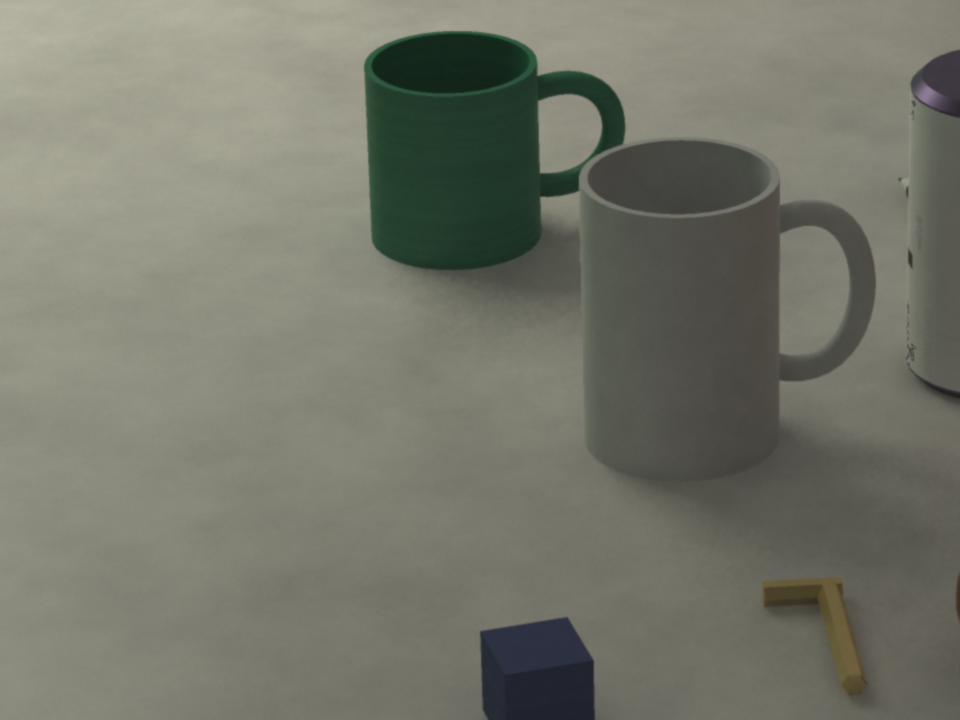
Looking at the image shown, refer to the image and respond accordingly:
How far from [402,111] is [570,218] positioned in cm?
10.4

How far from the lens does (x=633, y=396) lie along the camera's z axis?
5.175ft

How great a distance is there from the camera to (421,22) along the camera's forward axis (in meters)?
2.003

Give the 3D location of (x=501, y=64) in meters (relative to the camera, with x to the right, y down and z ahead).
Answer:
(0.009, -0.122, 1.783)

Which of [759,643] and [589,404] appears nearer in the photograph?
[759,643]

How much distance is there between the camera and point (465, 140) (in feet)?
5.686

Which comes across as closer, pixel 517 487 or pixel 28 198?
pixel 517 487

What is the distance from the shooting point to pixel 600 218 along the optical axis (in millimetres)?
1556

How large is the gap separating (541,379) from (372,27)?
378 millimetres

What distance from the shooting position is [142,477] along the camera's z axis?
5.257 feet

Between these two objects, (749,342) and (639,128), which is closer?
(749,342)

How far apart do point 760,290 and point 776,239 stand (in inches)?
0.79

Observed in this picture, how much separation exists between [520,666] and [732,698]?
0.267 feet

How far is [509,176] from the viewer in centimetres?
174.9

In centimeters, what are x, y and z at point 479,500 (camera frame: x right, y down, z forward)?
(0.0, 5.1, 157.8)

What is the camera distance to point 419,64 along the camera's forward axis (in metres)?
1.787

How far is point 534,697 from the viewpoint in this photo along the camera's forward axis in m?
1.412
